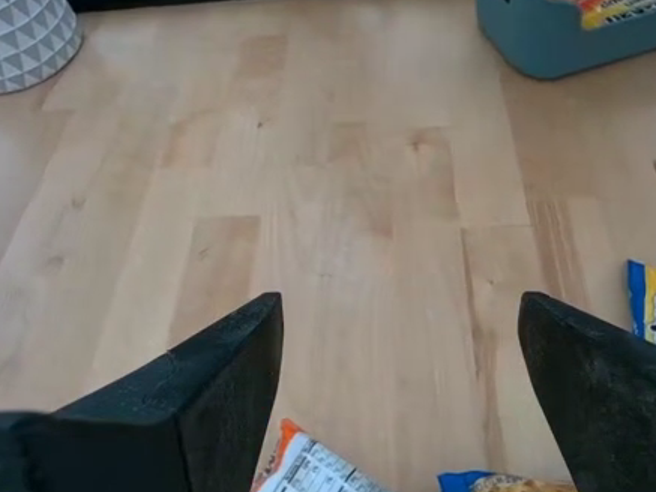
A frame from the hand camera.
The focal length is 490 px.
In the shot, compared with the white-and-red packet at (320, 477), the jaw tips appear higher.
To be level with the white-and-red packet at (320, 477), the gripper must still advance 7.3 cm.
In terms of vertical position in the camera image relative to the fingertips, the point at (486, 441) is further down.
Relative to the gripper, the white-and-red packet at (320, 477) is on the left.
